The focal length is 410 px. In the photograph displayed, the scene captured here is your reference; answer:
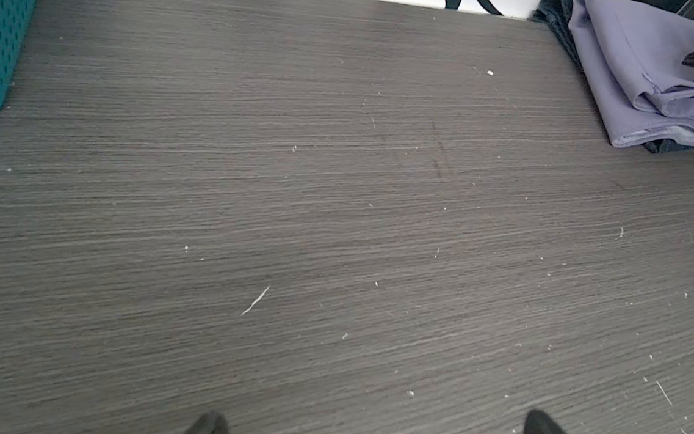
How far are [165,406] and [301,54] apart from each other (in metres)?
0.30

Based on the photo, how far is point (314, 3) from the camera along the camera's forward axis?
1.462 feet

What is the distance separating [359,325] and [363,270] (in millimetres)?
38

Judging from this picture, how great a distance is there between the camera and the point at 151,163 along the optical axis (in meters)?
0.30

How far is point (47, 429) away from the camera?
215 mm

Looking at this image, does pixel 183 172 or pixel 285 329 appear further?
pixel 183 172

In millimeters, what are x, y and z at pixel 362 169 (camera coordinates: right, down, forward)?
(15, -38, 346)

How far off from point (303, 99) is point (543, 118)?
0.879 ft

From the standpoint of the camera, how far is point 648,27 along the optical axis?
47.8cm

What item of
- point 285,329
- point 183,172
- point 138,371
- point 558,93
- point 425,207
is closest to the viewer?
point 138,371

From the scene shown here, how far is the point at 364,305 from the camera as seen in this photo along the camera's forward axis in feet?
0.94

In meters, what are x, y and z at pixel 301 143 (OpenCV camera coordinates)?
(-0.037, -0.059, 0.345)

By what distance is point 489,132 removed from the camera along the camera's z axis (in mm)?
409

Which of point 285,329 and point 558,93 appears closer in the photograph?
point 285,329

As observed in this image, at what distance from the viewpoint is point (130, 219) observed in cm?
27.7

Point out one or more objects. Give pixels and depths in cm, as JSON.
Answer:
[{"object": "dark blue denim skirt", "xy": [555, 11], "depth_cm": 54.5}]

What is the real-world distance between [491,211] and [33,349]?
0.33 meters

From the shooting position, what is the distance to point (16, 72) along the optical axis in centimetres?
31.2
